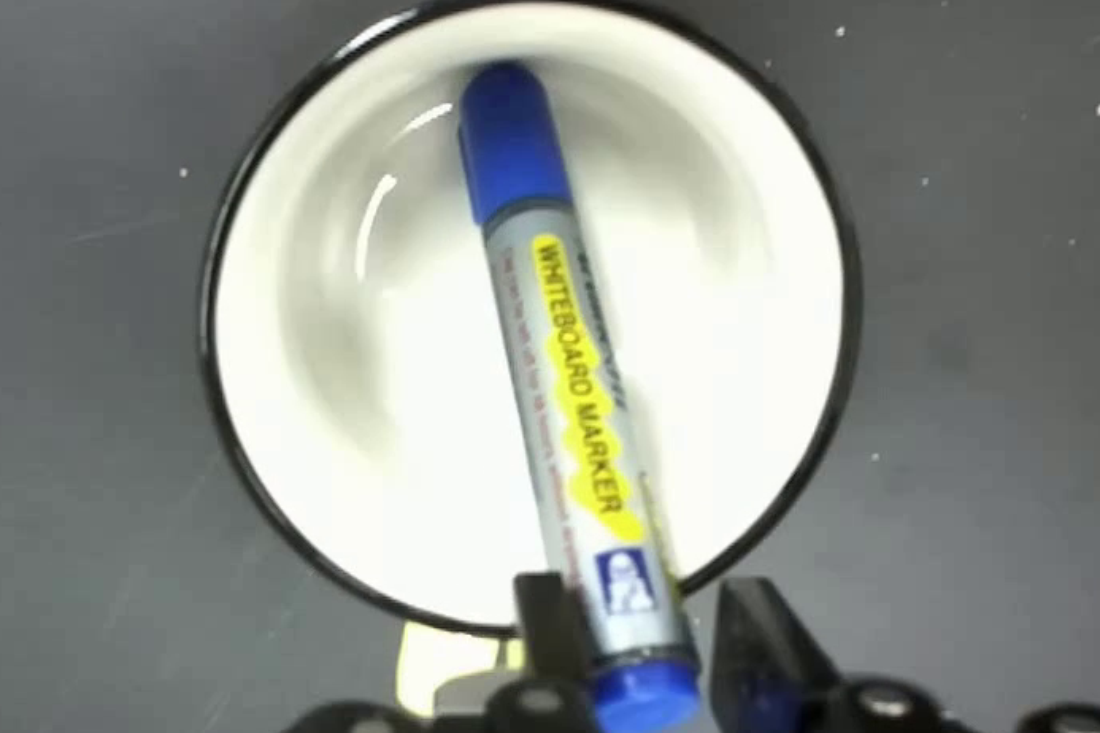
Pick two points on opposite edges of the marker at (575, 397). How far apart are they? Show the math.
Physical size ≈ 1.6 cm
Edges: (518, 412), (621, 385)
Size in the image = √((621 - 518)² + (412 - 385)²) = 106 px
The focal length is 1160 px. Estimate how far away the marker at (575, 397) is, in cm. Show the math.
Depth = focal length × physical size / size in the image = 1160 × 1.6 / 106 = 17.5 cm
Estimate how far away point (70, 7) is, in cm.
23.5
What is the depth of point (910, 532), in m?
0.270
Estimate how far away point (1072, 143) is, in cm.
24.0
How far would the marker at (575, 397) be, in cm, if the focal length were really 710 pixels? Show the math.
Depth = focal length × physical size / size in the image = 710 × 1.6 / 106 = 10.7 cm
